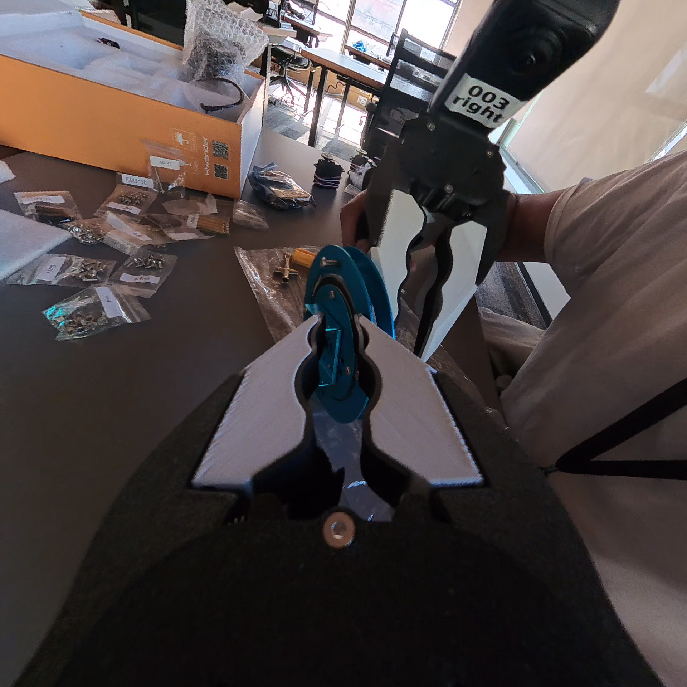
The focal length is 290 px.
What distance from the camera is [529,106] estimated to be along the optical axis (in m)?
3.501

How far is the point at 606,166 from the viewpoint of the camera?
2187mm

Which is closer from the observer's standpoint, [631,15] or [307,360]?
[307,360]

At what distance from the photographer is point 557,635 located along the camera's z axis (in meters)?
0.040

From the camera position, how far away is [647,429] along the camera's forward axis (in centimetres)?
24.2

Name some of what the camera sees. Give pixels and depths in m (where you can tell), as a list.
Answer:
- dark table (149, 409): 0.194 m
- blue metal two-disc assembly (334, 297): 0.164 m
- clear plastic bag (275, 297)
- cross wrench (284, 267): 0.325 m

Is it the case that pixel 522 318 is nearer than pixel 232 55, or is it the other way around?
pixel 232 55

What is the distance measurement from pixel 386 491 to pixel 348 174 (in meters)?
0.646

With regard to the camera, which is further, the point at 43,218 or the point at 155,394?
the point at 43,218

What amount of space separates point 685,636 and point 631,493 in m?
0.090

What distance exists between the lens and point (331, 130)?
3.447 m

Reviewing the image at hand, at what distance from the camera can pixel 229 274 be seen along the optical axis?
11.78 inches

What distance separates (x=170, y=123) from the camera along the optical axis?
12.64 inches

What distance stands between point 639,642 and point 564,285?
337mm

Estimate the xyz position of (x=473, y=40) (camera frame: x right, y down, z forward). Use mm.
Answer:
(63, -146, 139)

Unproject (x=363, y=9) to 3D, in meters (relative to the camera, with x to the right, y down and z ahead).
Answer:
(0.283, -4.766, 4.112)

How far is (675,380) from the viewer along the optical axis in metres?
0.227

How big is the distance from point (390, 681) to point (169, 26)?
2534 millimetres
